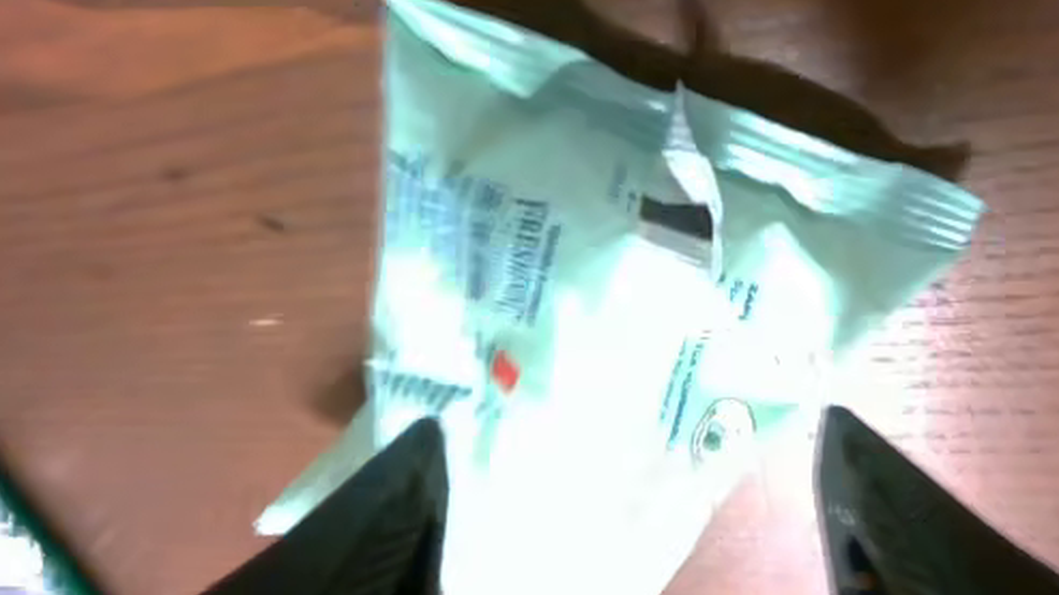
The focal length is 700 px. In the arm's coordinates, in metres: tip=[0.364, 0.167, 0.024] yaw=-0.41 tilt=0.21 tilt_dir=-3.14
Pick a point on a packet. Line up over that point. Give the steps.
Packet: pixel (643, 252)
Going straight down, the gripper lands at: (631, 427)
Gap right in the image ≈ 0.001 m
Gap up in the image ≈ 0.029 m
Image right, in the arm's axes = (cos(yaw), sin(yaw)) = (cos(-0.41), sin(-0.41)) = (0.917, -0.399)
Image up, in the arm's axes = (-sin(yaw), cos(yaw)) = (0.399, 0.917)
Move = gap right * image right + gap up * image up = 0.001 * (0.917, -0.399) + 0.029 * (0.399, 0.917) = (0.012, 0.026) m
Target = tip + move = (0.364, 0.167) + (0.012, 0.026) = (0.376, 0.193) m
Distance to move = sqrt(0.012^2 + 0.026^2) = 0.029 m
Lined up before the move (within 0.02 m)? 0.029 >= 0.02, so no
